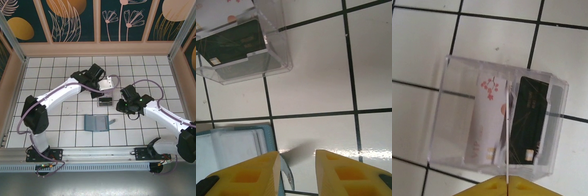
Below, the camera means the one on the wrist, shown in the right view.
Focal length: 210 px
> What is the real-world size of the black card seen at (528, 120) at its longest in meters?
0.083 m
> What's the camera's distance to the white card seen at (486, 117) in meters?
0.200 m
